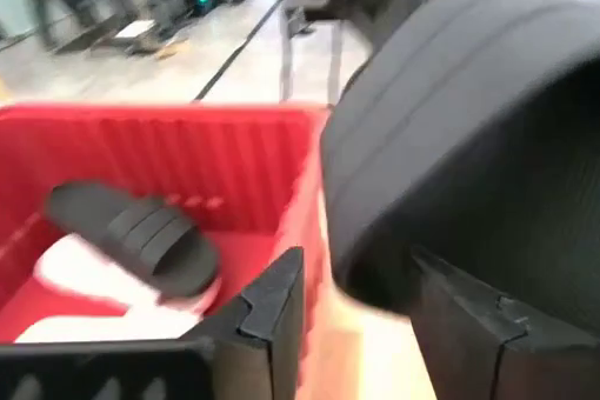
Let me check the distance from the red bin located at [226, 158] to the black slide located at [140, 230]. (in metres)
0.129 metres
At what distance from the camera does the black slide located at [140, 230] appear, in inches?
16.8 inches
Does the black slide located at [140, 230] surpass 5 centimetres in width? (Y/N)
Y
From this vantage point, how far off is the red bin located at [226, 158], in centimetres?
47.3 centimetres
